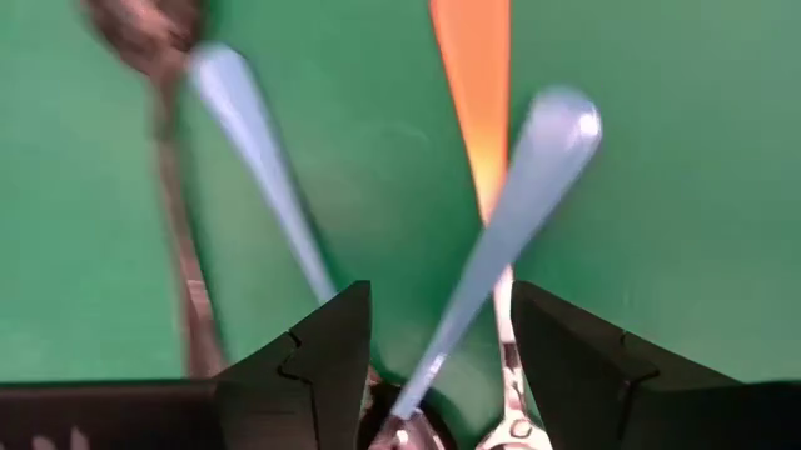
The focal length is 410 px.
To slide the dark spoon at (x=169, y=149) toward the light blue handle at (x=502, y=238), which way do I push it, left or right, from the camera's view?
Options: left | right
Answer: right
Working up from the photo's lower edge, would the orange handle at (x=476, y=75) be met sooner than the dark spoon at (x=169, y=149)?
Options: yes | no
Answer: no
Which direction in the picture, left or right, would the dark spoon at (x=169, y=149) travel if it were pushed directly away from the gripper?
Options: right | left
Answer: left
